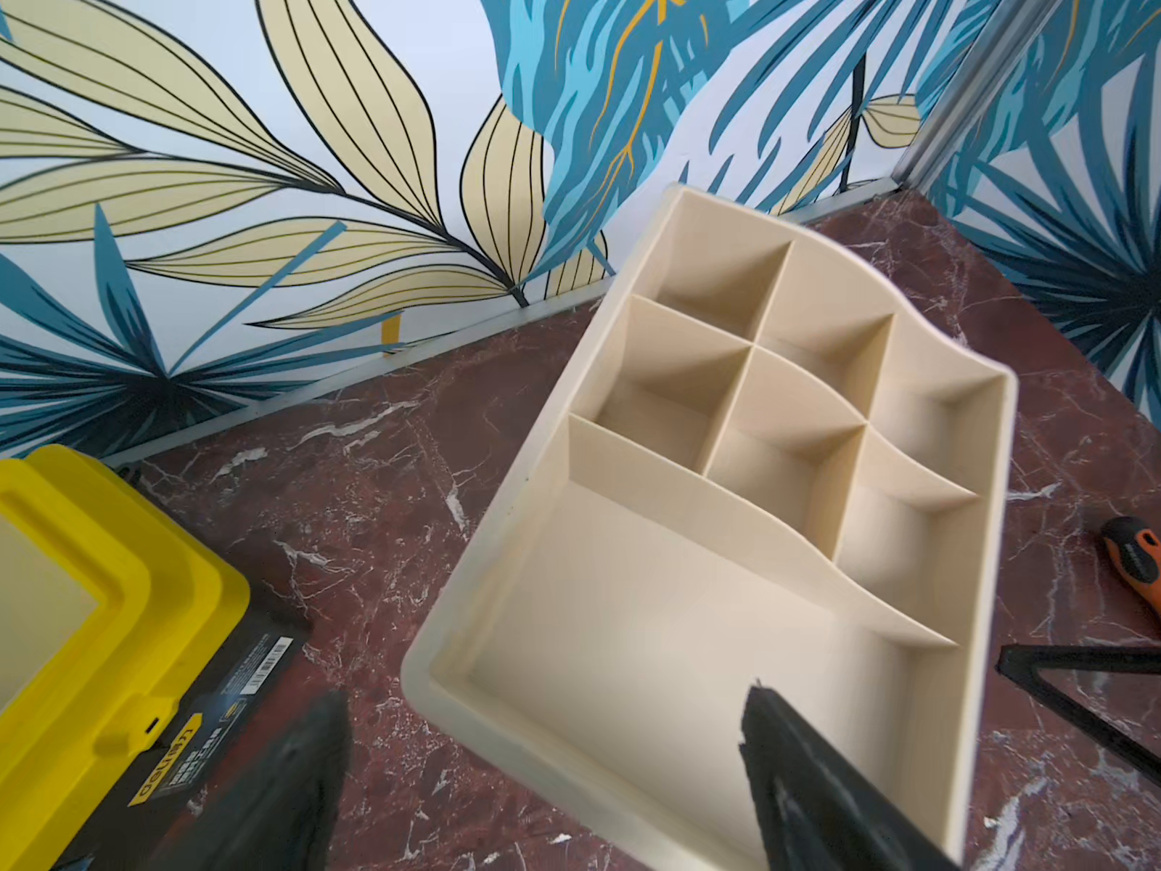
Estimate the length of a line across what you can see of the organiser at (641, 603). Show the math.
True size ≈ 15.9 cm
Edge pixels: (528, 436), (983, 688)
Size in the image = √((983 - 528)² + (688 - 436)²) = 520 px
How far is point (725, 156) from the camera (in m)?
0.509
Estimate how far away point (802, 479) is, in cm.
20.0
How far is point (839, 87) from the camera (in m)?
0.493
